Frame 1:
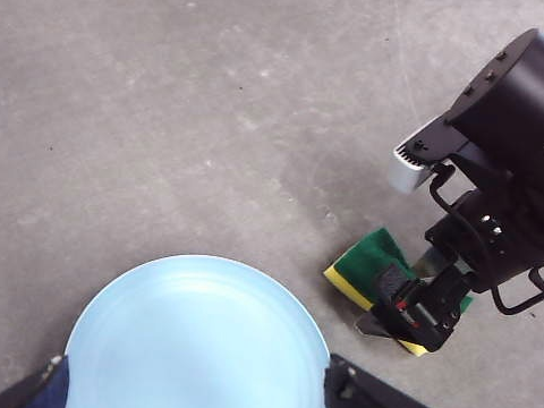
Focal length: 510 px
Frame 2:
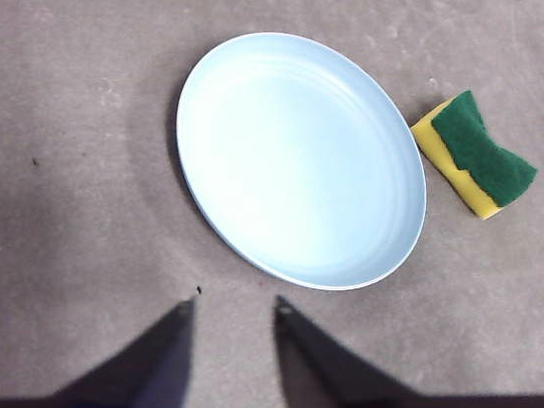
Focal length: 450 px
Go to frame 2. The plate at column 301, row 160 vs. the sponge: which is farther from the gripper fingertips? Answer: sponge
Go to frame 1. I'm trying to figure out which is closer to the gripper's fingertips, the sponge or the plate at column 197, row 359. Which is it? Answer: plate
